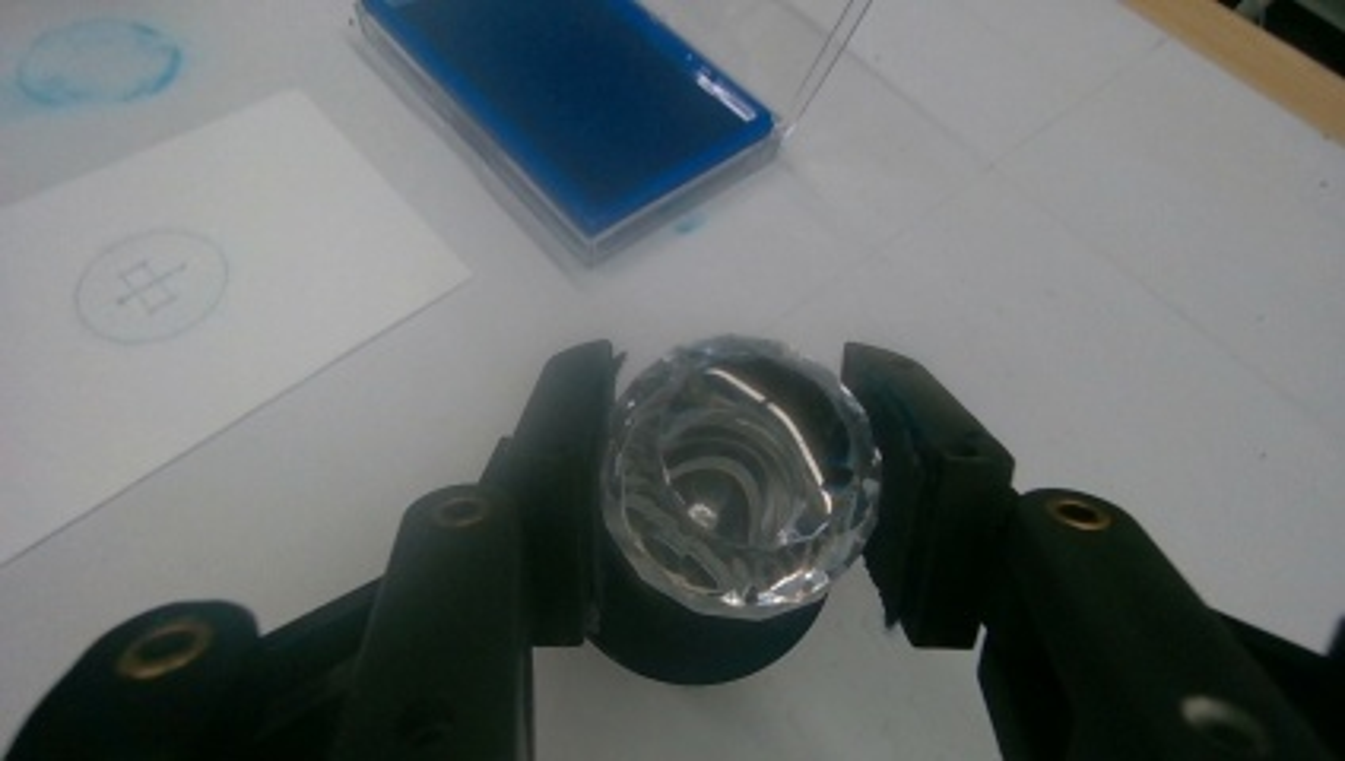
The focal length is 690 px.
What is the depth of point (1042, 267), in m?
0.24
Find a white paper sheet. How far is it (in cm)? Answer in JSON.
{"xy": [220, 261], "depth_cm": 20.4}
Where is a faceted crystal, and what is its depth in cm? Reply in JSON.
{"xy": [740, 467], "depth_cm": 8.9}
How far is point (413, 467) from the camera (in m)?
0.18
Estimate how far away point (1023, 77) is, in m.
0.30
